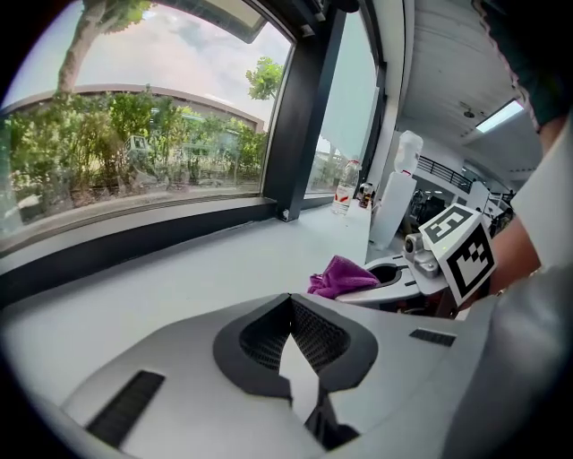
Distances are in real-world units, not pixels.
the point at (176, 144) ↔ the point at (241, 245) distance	0.250 m.
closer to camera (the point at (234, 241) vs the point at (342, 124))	The point at (234, 241).
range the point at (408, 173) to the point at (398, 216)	0.488 m.
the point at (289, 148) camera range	0.343 m.
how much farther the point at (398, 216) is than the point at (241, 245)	0.985 m.
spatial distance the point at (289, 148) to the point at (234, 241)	0.284 m.
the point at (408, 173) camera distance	1.113 m.
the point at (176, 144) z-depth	0.204 m.
